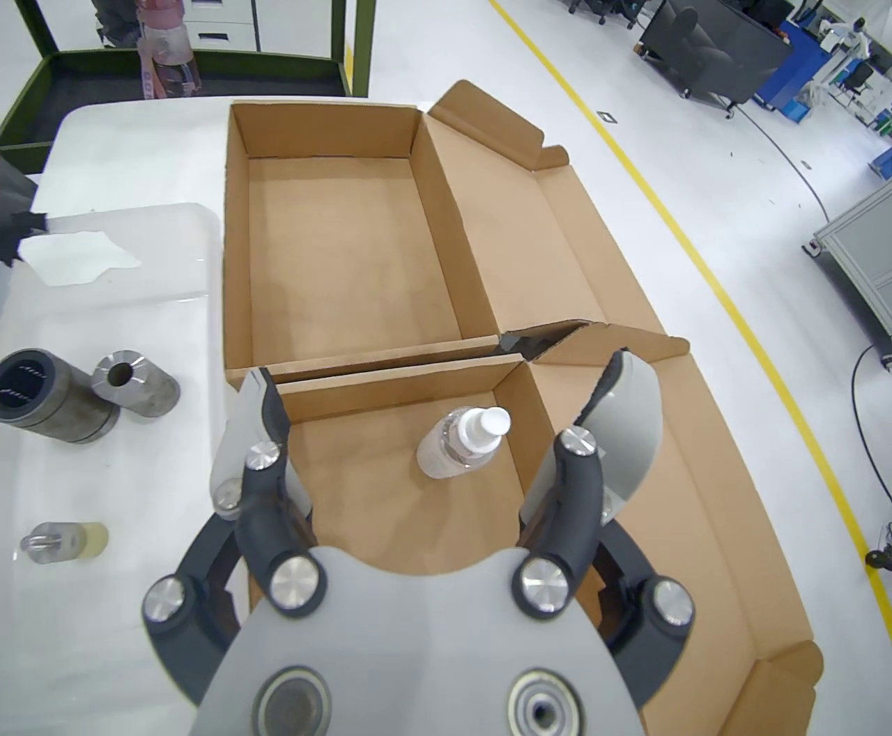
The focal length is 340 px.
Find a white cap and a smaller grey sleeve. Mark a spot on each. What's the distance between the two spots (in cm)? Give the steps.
White cap: at (487, 426), depth ≈ 17.1 cm
Smaller grey sleeve: at (136, 386), depth ≈ 22.9 cm
Offset in the image plane ≈ 23.7 cm
Depth offset = 22.9 − 17.1 = 5.8 cm
Total distance = √(offset in the image plane² + depth offset²) = √(23.7² + 5.8²) = 24.4 cm
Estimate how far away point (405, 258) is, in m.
0.377
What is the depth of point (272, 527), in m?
0.072
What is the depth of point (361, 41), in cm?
49.7
